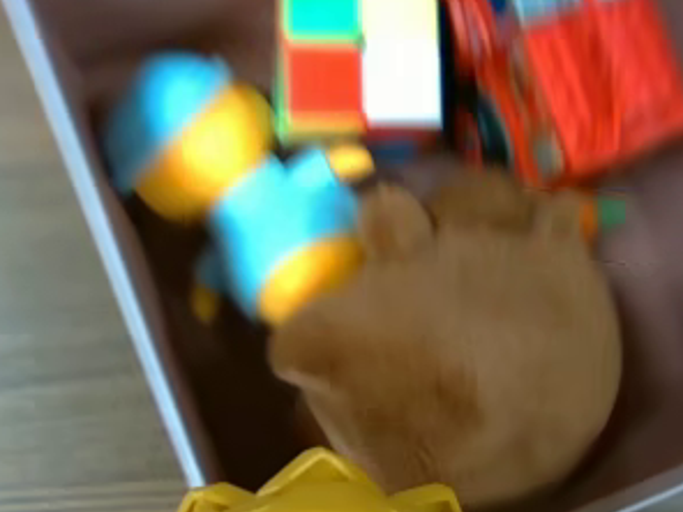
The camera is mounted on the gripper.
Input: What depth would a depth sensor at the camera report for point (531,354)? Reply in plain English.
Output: Depth: 216 mm.
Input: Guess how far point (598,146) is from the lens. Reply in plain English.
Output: Estimated at 251 mm.
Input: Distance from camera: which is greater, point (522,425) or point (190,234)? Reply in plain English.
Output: It's point (190,234).
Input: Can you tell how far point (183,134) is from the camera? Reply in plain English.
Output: 242 mm, roughly.
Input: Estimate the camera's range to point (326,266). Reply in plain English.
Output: About 230 mm from the camera.
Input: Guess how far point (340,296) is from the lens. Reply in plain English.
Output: I'd estimate 215 mm.
